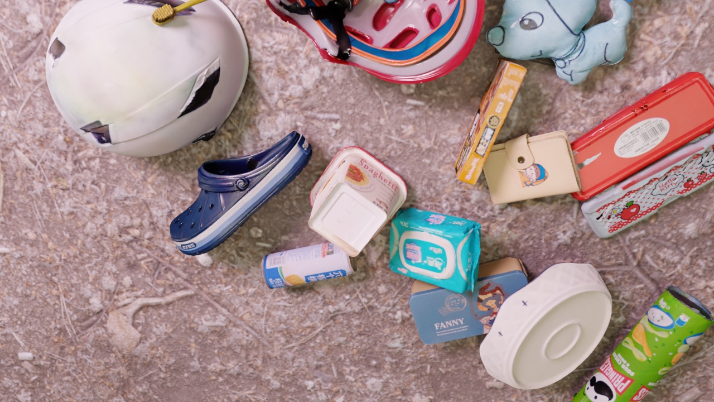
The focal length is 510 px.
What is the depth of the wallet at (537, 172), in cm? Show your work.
Edges: (484, 173), (574, 159)
Physical size ≈ 12.0 cm
Apparent size = √((574 - 484)² + (173 - 159)²) = 91 px
Distance = focal length × physical size / apparent size = 510 × 12.0 / 91 = 67.3 cm
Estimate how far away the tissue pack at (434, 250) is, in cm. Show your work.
Edges: (389, 242), (478, 260)
Physical size ≈ 12.6 cm
Apparent size = √((478 - 389)² + (260 - 242)²) = 91 px
Distance = focal length × physical size / apparent size = 510 × 12.6 / 91 = 70.6 cm
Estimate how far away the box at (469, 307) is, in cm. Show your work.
Edges: (411, 312), (528, 283)
Physical size ≈ 17.5 cm
Apparent size = √((528 - 411)² + (312 - 283)²) = 121 px
Distance = focal length × physical size / apparent size = 510 × 17.5 / 121 = 73.8 cm
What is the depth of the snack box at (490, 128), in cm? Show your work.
Edges: (514, 62), (461, 180)
Physical size ≈ 16.4 cm
Apparent size = √((514 - 461)² + (180 - 62)²) = 129 px
Distance = focal length × physical size / apparent size = 510 × 16.4 / 129 = 64.8 cm
